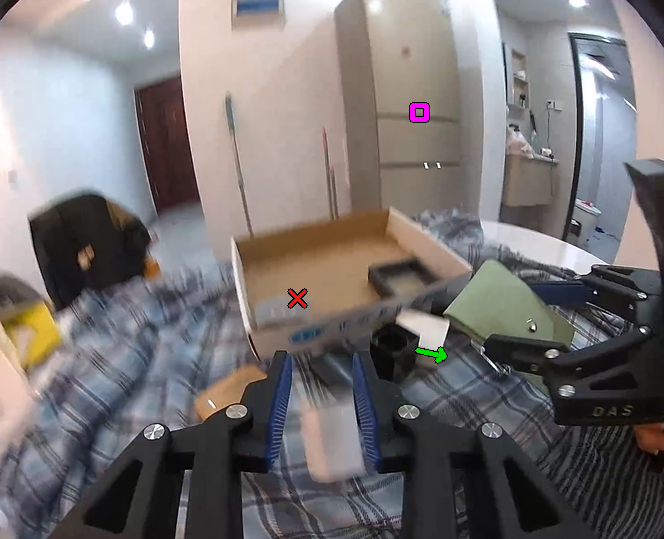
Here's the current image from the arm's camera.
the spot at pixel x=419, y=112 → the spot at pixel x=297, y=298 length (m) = 1.35
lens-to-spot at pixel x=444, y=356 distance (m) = 0.23
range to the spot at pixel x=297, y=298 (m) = 0.23
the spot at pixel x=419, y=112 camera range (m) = 1.19
